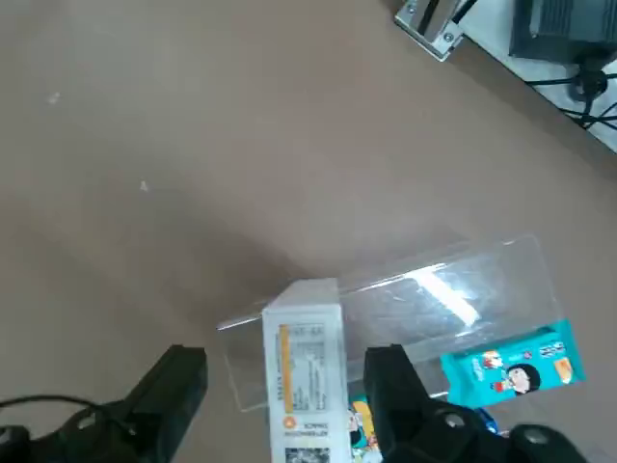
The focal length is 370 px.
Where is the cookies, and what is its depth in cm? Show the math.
Pixel: (303, 333)
Edges: (266, 374), (345, 369)
Apparent size = sqrt((345 - 266)**2 + (374 - 369)**2) = 79 px
Real size ~ 3.6 cm
Distance = focal length * real size / apparent size = 370 * 3.6 / 79 = 16.9 cm
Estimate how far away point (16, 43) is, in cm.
49.9
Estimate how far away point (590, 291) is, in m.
0.46
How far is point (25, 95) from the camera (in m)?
0.50
